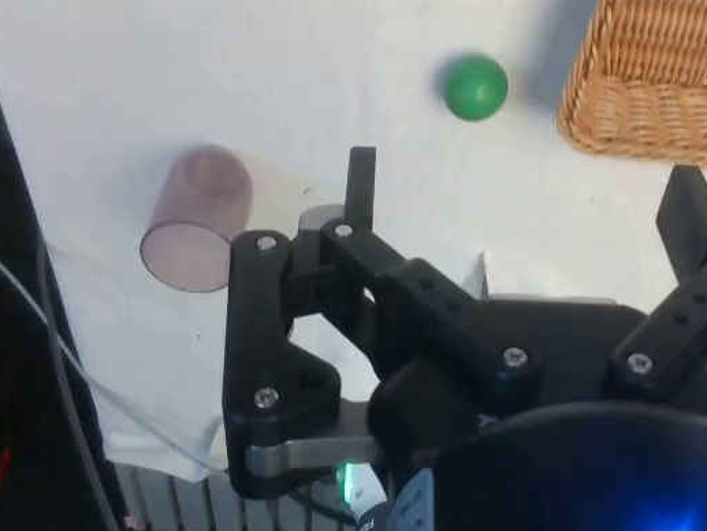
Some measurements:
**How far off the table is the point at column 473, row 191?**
0.0 cm

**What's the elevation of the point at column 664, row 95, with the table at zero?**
1.7 cm

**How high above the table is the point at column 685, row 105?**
2.3 cm

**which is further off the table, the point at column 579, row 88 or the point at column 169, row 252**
the point at column 169, row 252

